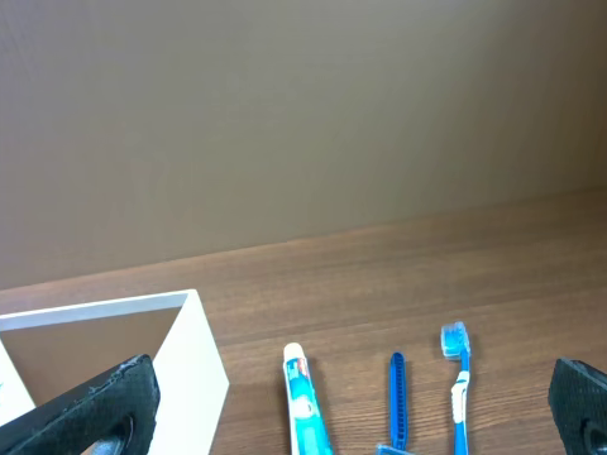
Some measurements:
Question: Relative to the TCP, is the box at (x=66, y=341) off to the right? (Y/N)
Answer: N.

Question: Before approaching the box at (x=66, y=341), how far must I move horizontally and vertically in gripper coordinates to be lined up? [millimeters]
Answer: The gripper should go 239 mm to the left and 148 mm down.

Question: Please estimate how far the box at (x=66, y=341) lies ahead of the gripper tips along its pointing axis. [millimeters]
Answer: That'd be 183 mm.

